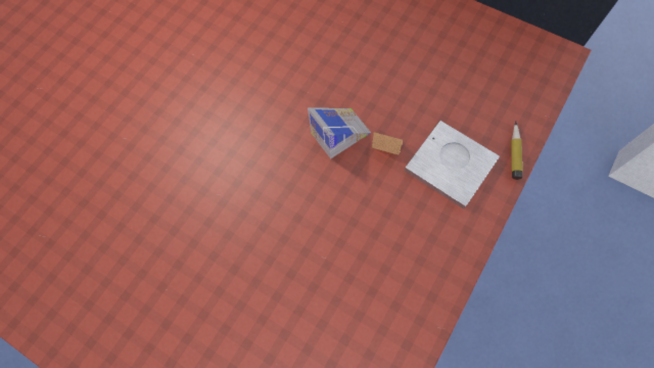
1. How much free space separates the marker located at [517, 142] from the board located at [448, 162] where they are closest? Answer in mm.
About 19 millimetres
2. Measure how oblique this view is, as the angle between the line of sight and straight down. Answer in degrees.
About 21 degrees
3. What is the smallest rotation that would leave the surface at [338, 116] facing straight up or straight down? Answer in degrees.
About 46 degrees
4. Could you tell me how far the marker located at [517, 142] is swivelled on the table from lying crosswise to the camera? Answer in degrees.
About 83 degrees
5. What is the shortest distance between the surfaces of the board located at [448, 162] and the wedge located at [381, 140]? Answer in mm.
About 21 millimetres
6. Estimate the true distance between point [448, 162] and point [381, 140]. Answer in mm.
About 104 millimetres
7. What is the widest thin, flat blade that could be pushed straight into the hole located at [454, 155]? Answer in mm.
About 44 millimetres
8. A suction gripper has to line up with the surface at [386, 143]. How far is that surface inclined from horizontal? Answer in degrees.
About 90 degrees
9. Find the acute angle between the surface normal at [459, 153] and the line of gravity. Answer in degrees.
About 0 degrees
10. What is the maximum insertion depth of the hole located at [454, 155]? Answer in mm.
About 5 millimetres
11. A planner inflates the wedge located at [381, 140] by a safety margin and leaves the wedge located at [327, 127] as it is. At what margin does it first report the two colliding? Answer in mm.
About 8 millimetres
